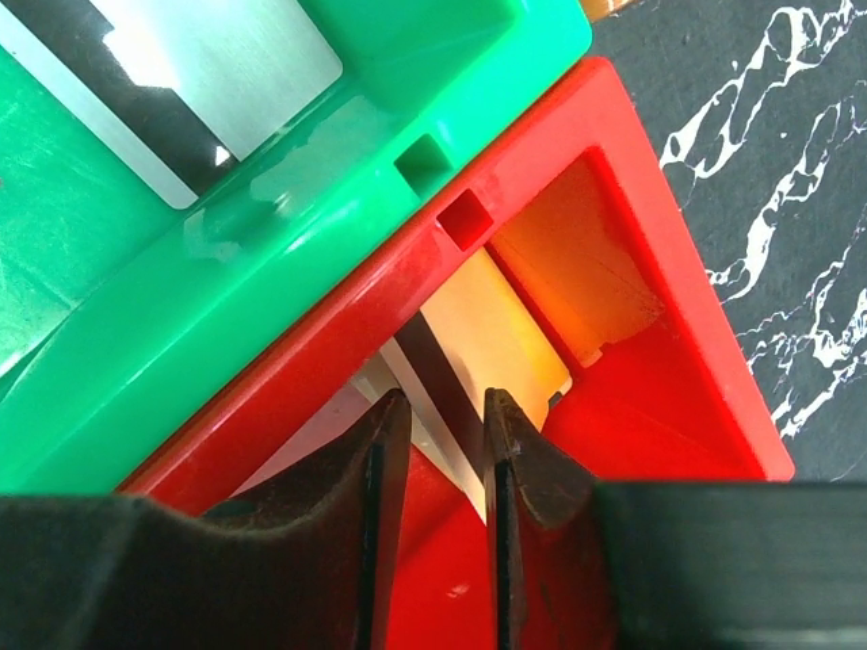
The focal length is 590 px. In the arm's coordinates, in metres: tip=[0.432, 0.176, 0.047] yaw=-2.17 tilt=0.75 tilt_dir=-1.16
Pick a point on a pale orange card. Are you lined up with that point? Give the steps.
Pale orange card: at (501, 332)
Where the gripper would land if lowered straight down: (403, 369)
Offset right in the picture ≈ 0.032 m
Offset up in the picture ≈ 0.008 m
Picture right, in the arm's axes = (cos(yaw), sin(yaw)) = (cos(-2.17), sin(-2.17)) = (-0.564, -0.826)
Picture up, in the arm's axes = (-sin(yaw), cos(yaw)) = (0.826, -0.564)
Move = offset right × picture right + offset up × picture up = 0.032 × (-0.564, -0.826) + 0.008 × (0.826, -0.564) = (-0.011, -0.031) m
New position = tip + move = (0.432, 0.176) + (-0.011, -0.031) = (0.421, 0.145) m
Length of the move = √((-0.011)² + (-0.031)²) = 0.033 m
Lined up (within 0.02 m)? 0.033 ≥ 0.02, so no
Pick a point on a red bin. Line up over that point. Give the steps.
Red bin: at (711, 379)
Where the gripper would land if lowered straight down: (403, 369)
Offset right in the picture ≈ 0.044 m
Offset up in the picture ≈ 0.012 m
Picture right, in the arm's axes = (cos(yaw), sin(yaw)) = (cos(-2.17), sin(-2.17)) = (-0.564, -0.826)
Picture up, in the arm's axes = (-sin(yaw), cos(yaw)) = (0.826, -0.564)
Move = offset right × picture right + offset up × picture up = 0.044 × (-0.564, -0.826) + 0.012 × (0.826, -0.564) = (-0.015, -0.043) m
New position = tip + move = (0.432, 0.176) + (-0.015, -0.043) = (0.417, 0.133) m
Length of the move = √((-0.015)² + (-0.043)²) = 0.046 m
Lined up before the move (within 0.02 m)? 0.046 ≥ 0.02, so no
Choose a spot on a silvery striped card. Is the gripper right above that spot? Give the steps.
Silvery striped card: at (217, 61)
Where the gripper would land if lowered straight down: (403, 369)
Offset right in the picture ≈ -0.043 m
Offset up in the picture ≈ 0.081 m
Picture right, in the arm's axes = (cos(yaw), sin(yaw)) = (cos(-2.17), sin(-2.17)) = (-0.564, -0.826)
Picture up, in the arm's axes = (-sin(yaw), cos(yaw)) = (0.826, -0.564)
Move = offset right × picture right + offset up × picture up = -0.043 × (-0.564, -0.826) + 0.081 × (0.826, -0.564) = (0.091, -0.010) m
New position = tip + move = (0.432, 0.176) + (0.091, -0.010) = (0.523, 0.166) m
Length of the move = √(0.091² + (-0.010)²) = 0.092 m
Lined up (within 0.02 m)? 0.092 ≥ 0.02, so no
